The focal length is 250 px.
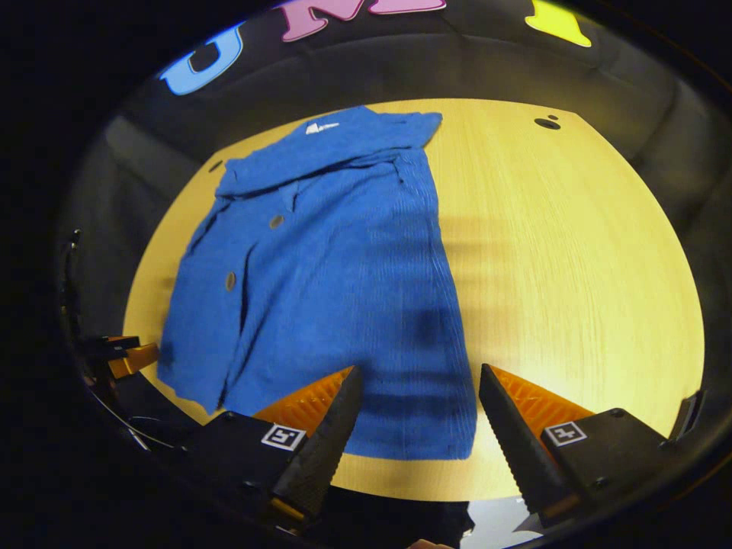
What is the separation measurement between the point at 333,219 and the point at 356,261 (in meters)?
0.072

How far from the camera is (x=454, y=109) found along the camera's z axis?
0.386 metres

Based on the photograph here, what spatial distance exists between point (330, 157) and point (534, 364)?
388mm

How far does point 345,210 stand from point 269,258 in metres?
0.104

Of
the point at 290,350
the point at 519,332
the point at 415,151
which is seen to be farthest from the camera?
the point at 415,151

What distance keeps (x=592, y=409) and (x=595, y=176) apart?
1.167 ft

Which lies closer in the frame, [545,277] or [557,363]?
[557,363]

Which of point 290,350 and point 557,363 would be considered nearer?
point 557,363

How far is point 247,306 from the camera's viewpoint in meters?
0.238

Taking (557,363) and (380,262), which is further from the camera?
(380,262)

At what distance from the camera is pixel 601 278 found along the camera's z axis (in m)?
0.157

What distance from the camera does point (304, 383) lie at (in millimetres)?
186

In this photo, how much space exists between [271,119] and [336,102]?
204 millimetres

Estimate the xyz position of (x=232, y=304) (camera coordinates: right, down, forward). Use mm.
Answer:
(-150, 36, 243)

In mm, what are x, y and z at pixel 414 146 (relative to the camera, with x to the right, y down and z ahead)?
(61, -212, 308)

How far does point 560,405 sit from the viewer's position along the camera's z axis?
71 mm

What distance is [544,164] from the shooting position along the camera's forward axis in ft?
0.811

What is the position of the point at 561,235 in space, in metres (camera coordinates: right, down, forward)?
(0.200, -0.048, 0.192)

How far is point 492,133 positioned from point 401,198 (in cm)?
25.1

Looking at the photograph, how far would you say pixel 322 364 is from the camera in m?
0.190

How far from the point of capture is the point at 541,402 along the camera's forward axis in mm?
78

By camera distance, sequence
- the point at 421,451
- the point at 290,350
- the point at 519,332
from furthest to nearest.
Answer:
the point at 290,350 → the point at 519,332 → the point at 421,451

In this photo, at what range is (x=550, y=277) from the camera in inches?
6.97
